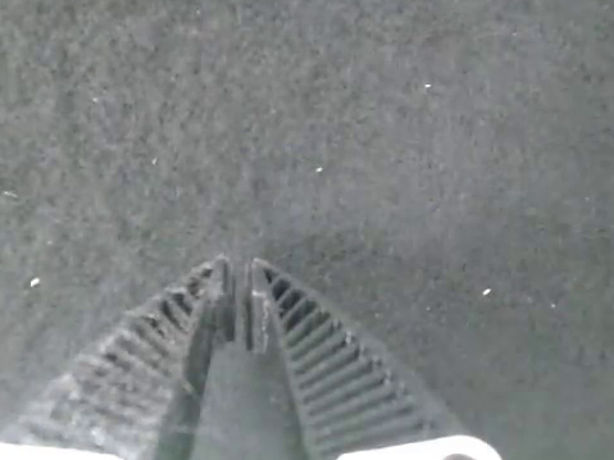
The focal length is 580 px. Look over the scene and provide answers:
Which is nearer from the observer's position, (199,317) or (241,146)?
(199,317)

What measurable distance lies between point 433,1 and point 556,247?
0.213 feet

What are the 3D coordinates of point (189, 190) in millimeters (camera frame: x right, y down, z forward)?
(-27, -9, 134)

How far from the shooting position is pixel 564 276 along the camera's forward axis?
0.14 meters

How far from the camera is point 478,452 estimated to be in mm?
80

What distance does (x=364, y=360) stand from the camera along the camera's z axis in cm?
9.9

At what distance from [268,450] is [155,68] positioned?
9.2 centimetres

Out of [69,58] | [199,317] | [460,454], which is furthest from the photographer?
[69,58]

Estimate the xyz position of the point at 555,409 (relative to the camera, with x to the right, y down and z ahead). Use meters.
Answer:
(0.059, 0.042, 0.144)

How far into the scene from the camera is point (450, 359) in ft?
0.46

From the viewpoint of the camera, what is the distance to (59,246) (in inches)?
5.18

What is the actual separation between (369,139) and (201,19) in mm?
48

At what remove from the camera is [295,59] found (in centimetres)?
13.5

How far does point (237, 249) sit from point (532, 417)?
8.0 centimetres

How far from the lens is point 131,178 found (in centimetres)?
13.2

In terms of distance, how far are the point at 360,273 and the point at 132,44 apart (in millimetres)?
75

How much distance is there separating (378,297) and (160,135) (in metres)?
0.06

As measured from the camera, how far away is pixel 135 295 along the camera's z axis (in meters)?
0.13

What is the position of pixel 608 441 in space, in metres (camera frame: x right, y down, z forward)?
(0.071, 0.050, 0.146)

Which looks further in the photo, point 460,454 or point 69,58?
point 69,58

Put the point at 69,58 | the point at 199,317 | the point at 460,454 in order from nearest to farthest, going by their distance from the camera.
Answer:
1. the point at 460,454
2. the point at 199,317
3. the point at 69,58

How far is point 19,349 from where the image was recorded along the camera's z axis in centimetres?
13.1
